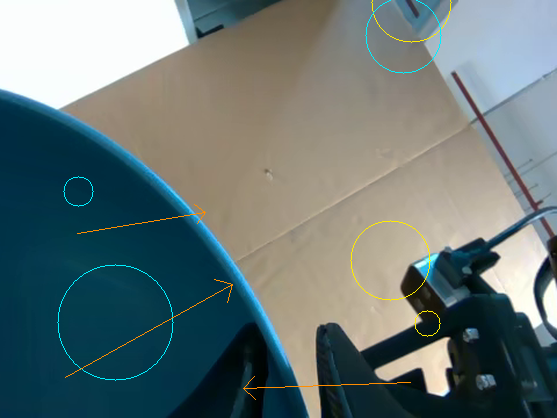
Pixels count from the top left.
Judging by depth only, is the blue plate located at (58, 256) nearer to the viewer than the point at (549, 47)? Yes
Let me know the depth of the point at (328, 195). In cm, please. Depth: 70.9 cm.
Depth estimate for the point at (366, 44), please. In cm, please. About 73.2 cm.
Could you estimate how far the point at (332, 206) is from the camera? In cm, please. It's roughly 70.8 cm from the lens.
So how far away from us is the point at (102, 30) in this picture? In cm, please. 58.7 cm or so.
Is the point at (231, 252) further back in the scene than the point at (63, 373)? Yes
